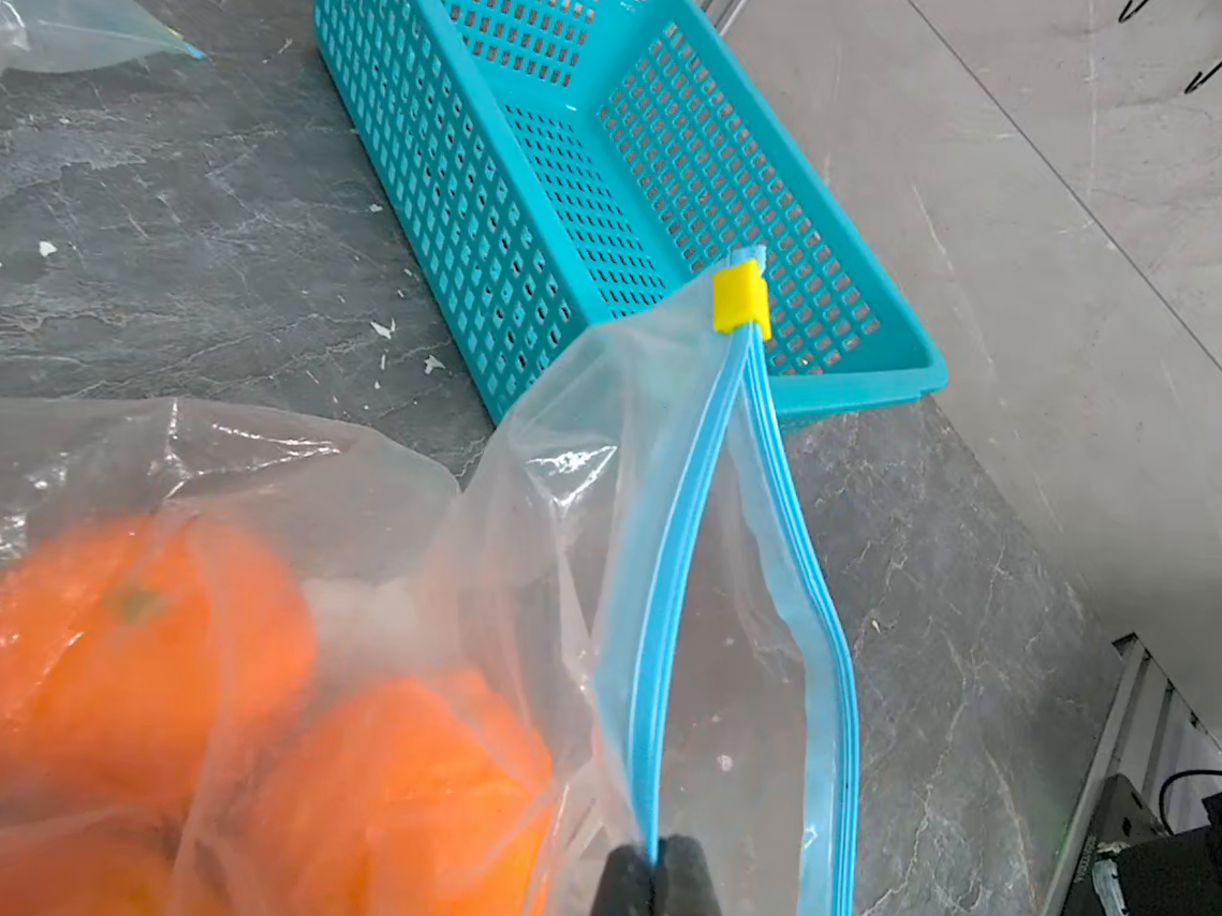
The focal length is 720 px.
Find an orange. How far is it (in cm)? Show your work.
Location: (144, 645)
Endpoints: (17, 563), (207, 747)
Span in the image = √((207 − 17)² + (747 − 563)²) = 264 px
Actual span ≈ 6.2 cm
Distance = focal length × actual span ÷ span in the image = 720 × 6.2 ÷ 264 = 16.9 cm
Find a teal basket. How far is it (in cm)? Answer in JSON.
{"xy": [587, 158], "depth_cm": 49.9}
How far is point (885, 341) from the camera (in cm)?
40.8
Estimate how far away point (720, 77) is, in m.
0.462
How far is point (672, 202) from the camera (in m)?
0.486
